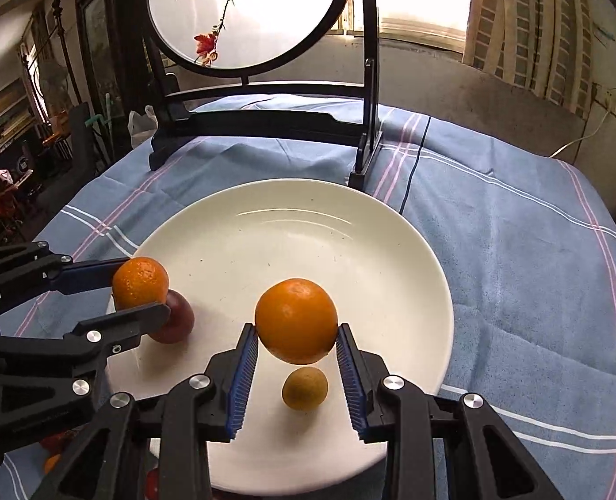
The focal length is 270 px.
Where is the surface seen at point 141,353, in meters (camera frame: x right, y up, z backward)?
(-0.127, -0.078, -0.169)

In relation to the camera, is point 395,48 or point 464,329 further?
point 395,48

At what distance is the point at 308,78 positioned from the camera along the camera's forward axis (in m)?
0.927

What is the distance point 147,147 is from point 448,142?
551 millimetres

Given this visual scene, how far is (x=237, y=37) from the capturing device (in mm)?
263

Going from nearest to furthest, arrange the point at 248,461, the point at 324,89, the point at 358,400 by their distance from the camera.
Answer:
the point at 358,400, the point at 248,461, the point at 324,89

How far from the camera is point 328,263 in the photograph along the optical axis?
224 millimetres

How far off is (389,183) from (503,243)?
15.2 centimetres

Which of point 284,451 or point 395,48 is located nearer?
point 284,451

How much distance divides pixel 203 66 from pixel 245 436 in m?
0.422

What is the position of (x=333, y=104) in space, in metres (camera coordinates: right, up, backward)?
(0.052, 0.282, -0.474)

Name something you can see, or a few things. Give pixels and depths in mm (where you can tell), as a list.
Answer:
- orange [140, 282]: 129 mm
- small yellow-green fruit [305, 388]: 133 mm
- white plate [384, 262]: 213 mm
- dark red fruit [174, 322]
- round painted screen [247, 10]

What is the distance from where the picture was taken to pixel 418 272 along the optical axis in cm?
19.0

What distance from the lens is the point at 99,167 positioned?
59.35 inches

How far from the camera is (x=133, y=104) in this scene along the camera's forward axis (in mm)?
1086

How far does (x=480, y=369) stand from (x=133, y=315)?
0.224m

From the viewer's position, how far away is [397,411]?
6.5 cm

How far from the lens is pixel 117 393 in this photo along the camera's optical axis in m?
0.060
